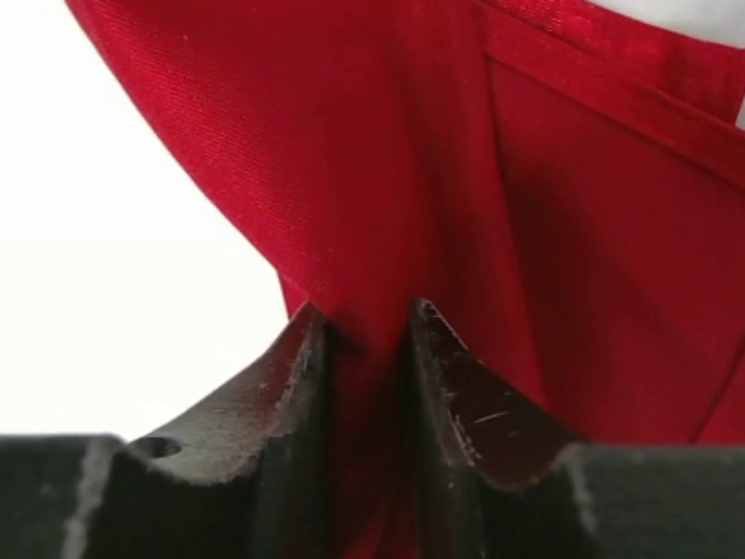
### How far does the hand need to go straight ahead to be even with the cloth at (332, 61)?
approximately 2.9 centimetres

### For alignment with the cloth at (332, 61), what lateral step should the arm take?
left by 0.6 centimetres

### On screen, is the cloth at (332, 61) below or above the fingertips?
above

